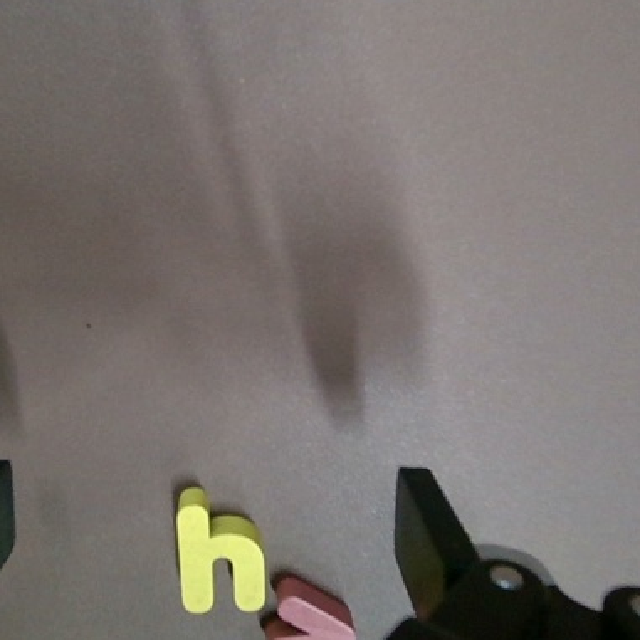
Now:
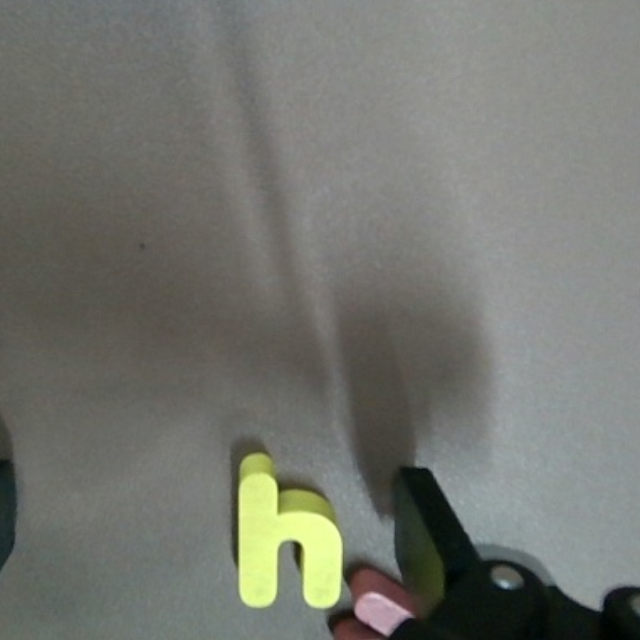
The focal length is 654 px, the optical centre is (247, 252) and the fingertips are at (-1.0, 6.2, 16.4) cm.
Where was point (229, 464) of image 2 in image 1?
[170, 496]
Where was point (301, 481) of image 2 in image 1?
[229, 508]
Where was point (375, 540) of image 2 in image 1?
[295, 552]
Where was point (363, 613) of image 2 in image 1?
[286, 615]
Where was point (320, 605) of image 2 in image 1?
[249, 609]
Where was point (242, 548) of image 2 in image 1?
[183, 566]
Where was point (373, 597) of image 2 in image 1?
[294, 600]
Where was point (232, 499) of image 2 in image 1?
[173, 526]
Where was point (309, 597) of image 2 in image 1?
[240, 603]
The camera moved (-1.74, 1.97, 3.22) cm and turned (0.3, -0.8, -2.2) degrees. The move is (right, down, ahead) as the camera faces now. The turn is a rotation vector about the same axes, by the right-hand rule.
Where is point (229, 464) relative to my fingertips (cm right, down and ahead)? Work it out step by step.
Match in image 1: (170, 496)
Lens distortion: small
Corrected for the turn = (170, 496) rotated by (-0.3, 0.8, 2.2) degrees = (170, 497)
Disparity in x = 170 - 229 = -59 px
Pixels from centre = 170 - 247 = -77 px
Depth = (focal length * move right - pixels from centre * move ahead) / disparity = (654 * (-1.74) - (-77) * 3.22) / (-59) = (-1137.96 - (-247.94)) / (-59) = -890.02 / (-59) = 15.1 cm
Right of the camera = (x - centre x) * depth / focal length = (229 - 247) * 15.1 / 654 = -0.4 cm
Down from the camera = (y - centre y) * depth / focal length = (464 - 252) * 15.1 / 654 = 4.9 cm
From the fingertips = (right, down, depth) - fingertips = (-0.4, 4.9, 15.1) - (-1.0, 6.2, 16.4) = (0.6, -1.3, -1.3) cm
Would the fingertips close on that exact spot? maybe
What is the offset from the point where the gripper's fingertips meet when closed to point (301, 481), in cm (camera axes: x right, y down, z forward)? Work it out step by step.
Match in image 1: (229, 508)
Lens distortion: small
Corrected for the turn = (229, 508) rotated by (-0.3, 0.8, 2.2) degrees = (228, 511)
Disparity in x = 228 - 301 = -73 px
Pixels from centre = 228 - 247 = -19 px
Depth = (focal length * move right - pixels from centre * move ahead) / disparity = (654 * (-1.74) - (-19) * 3.22) / (-73) = (-1137.96 - (-61.18)) / (-73) = -1076.78 / (-73) = 14.8 cm
Right of the camera = (x - centre x) * depth / focal length = (301 - 247) * 14.8 / 654 = 1.2 cm
Down from the camera = (y - centre y) * depth / focal length = (481 - 252) * 14.8 / 654 = 5.2 cm
From the fingertips = (right, down, depth) - fingertips = (1.2, 5.2, 14.8) - (-1.0, 6.2, 16.4) = (2.2, -1.0, -1.6) cm
Would the fingertips close on that exact spot? maybe
